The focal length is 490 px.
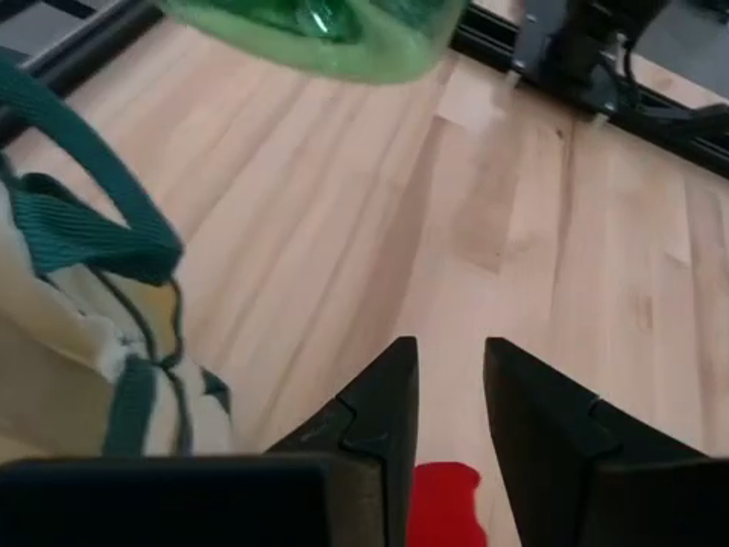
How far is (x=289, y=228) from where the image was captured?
1.163ft

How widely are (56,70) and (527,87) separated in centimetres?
43.0

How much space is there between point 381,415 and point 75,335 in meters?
0.079

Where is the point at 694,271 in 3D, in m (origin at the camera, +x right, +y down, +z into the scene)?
(0.310, -0.002, 0.433)

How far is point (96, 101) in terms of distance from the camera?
376 mm

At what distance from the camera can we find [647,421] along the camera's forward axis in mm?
336

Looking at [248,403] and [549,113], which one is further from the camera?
[549,113]

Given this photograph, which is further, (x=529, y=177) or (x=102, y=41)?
(x=529, y=177)

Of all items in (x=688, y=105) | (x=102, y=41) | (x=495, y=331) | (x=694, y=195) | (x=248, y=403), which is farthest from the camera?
(x=688, y=105)

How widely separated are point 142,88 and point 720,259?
1.768ft

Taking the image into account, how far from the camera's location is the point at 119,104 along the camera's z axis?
0.380m

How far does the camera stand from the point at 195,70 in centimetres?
41.8

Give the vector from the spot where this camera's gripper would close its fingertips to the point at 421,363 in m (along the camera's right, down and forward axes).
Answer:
(0.018, 0.039, 0.213)

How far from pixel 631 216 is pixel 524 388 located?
0.448 metres

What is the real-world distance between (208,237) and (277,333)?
0.082m

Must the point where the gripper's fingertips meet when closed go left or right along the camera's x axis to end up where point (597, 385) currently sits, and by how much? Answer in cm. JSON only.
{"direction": "right", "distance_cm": 15.0}

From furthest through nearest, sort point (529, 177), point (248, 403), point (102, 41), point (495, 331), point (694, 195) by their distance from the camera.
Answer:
point (694, 195), point (529, 177), point (102, 41), point (495, 331), point (248, 403)

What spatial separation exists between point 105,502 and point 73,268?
0.323 feet

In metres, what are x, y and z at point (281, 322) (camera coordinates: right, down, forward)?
(-0.051, 0.031, 0.315)

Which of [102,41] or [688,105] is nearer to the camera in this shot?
[102,41]

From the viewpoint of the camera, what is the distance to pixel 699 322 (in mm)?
400

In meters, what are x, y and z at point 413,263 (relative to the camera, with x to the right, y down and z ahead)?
(0.037, -0.007, 0.364)

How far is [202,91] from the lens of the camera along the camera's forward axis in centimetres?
40.7

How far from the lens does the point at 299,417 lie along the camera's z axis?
28.7 centimetres

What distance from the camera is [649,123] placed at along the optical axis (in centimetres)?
51.7

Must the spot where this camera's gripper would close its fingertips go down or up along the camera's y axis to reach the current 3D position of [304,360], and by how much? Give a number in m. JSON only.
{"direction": "down", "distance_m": 0.033}

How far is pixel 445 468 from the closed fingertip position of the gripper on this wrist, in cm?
16.9
